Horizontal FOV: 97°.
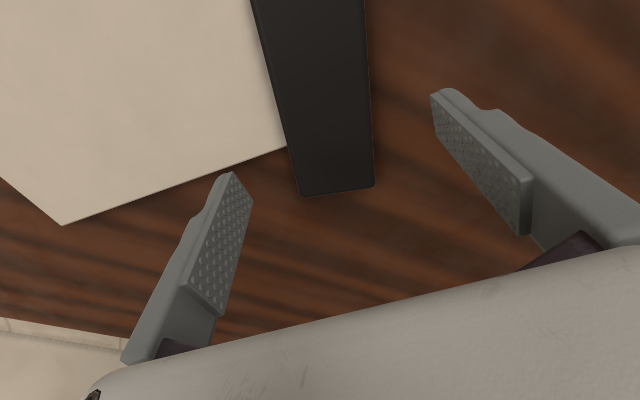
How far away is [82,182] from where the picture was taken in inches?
8.73

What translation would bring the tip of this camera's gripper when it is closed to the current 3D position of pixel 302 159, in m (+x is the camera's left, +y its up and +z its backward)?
(0.018, 0.005, -0.058)

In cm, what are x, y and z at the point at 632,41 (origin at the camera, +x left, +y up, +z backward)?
(-19.5, 9.9, -17.8)

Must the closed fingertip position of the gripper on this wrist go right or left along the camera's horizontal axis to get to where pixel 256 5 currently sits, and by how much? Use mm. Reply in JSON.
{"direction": "left", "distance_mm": 39}

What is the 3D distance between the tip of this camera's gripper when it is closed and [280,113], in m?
0.060

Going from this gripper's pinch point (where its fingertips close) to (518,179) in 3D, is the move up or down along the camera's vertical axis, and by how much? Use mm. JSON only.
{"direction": "down", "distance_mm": 18}

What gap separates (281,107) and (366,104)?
54 mm

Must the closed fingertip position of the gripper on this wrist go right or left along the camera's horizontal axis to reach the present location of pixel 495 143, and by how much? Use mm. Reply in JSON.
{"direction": "right", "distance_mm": 47}

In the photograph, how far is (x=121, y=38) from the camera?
164 millimetres

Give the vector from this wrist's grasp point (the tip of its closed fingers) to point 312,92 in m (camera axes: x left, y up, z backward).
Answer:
(0.010, 0.042, -0.031)

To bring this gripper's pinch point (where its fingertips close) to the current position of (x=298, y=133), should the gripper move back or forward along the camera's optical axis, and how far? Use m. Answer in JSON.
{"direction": "forward", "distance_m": 0.046}

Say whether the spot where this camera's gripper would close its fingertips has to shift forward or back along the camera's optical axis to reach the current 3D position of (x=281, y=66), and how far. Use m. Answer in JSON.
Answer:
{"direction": "forward", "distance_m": 0.022}

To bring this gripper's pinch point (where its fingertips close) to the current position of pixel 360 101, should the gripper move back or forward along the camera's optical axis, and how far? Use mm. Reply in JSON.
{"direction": "forward", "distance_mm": 35}

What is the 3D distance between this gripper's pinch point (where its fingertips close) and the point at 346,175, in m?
0.068

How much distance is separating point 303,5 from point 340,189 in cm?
11.9

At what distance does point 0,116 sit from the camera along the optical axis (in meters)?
0.190

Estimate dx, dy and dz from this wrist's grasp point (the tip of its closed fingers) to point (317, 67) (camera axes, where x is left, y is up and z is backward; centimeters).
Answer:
(0.7, 5.4, -2.2)

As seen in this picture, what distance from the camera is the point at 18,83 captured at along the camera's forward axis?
0.583 ft

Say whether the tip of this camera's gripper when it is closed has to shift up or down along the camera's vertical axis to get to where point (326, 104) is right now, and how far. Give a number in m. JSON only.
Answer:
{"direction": "up", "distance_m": 0.037}

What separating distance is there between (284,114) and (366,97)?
5.3 cm
